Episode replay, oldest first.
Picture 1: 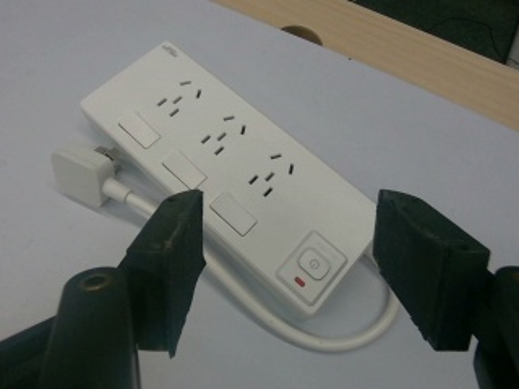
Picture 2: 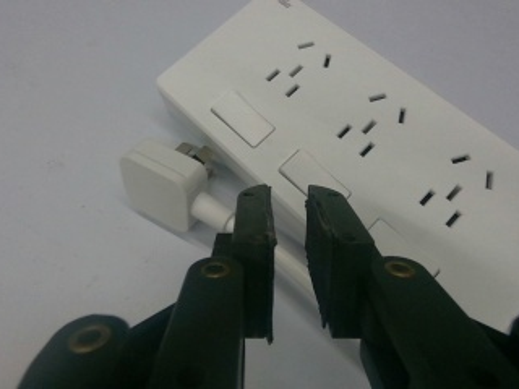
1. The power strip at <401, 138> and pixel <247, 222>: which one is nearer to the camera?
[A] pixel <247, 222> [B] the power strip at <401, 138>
A
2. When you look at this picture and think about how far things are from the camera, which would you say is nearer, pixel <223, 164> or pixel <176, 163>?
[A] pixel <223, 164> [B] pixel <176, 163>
B
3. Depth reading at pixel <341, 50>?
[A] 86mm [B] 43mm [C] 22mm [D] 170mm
D
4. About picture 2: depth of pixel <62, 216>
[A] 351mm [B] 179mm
B
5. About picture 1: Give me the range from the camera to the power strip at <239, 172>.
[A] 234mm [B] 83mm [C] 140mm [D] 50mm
A
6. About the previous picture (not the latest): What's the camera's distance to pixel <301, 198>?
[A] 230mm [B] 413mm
A
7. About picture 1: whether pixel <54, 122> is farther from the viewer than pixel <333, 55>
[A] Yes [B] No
B
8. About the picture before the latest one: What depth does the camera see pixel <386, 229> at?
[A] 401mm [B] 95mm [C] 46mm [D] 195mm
B
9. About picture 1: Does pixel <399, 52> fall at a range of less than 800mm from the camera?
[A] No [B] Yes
B
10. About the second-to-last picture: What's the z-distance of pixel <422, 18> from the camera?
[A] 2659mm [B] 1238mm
B
